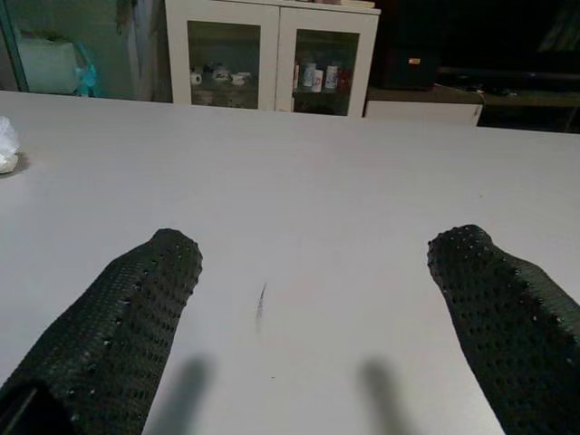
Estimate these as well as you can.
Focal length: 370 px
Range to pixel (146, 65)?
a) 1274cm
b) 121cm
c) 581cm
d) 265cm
b
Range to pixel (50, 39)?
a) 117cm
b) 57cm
a
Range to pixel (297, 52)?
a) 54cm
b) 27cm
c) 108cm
c
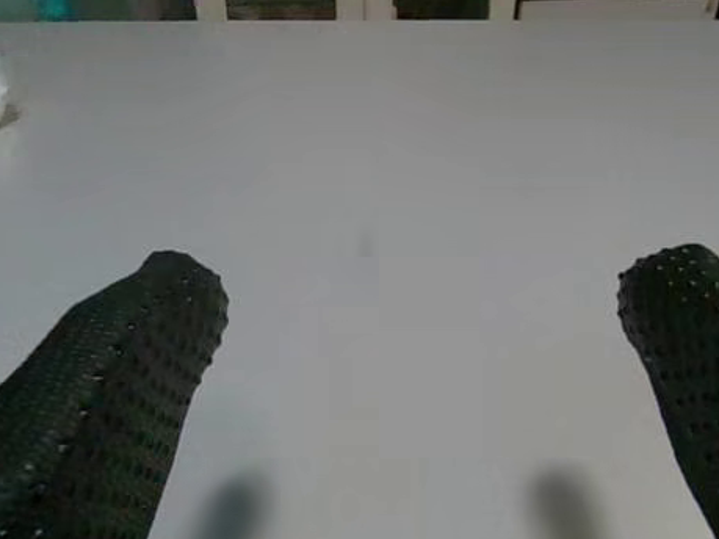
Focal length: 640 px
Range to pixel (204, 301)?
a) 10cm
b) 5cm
a
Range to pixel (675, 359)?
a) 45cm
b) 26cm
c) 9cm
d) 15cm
c
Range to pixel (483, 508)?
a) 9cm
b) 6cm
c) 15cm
c
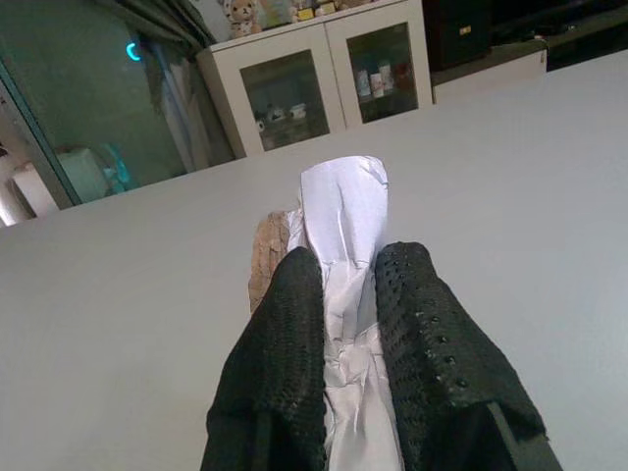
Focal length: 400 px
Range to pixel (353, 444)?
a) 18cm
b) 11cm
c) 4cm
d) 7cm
d
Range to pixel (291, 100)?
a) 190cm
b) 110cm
b
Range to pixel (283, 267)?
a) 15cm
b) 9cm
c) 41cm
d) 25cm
b
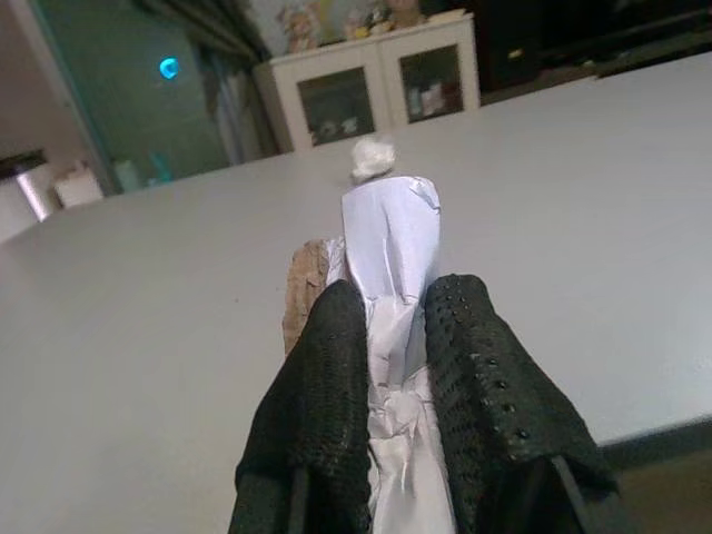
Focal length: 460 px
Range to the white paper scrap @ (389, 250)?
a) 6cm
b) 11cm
b
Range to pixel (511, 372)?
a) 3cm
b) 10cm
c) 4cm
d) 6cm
d
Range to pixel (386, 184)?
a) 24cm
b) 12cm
b
